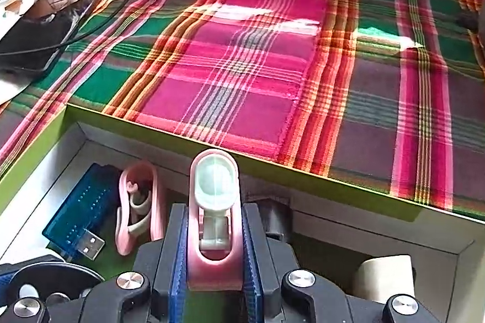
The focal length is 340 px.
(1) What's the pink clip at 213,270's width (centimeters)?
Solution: Probably around 1.8 centimetres.
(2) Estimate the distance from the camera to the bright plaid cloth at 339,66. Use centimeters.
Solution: Close to 23.2 centimetres.
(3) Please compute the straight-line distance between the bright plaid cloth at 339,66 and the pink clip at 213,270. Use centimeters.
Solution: It comes to 18.4 centimetres.
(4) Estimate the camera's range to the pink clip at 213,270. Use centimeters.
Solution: 10.2 centimetres or so.
